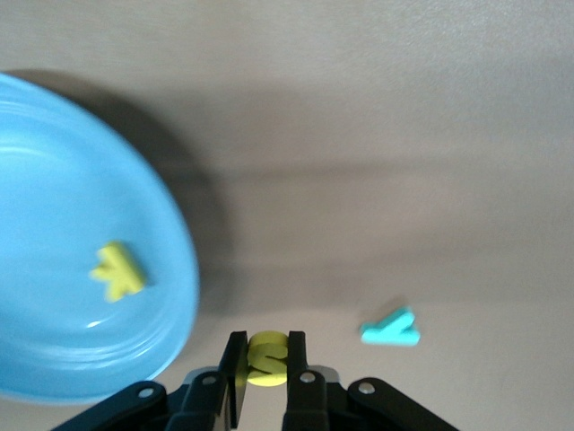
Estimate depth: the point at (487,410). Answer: about 9.7 inches
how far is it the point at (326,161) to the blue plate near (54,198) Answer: about 5.8 inches
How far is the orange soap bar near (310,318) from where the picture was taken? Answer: not in this picture
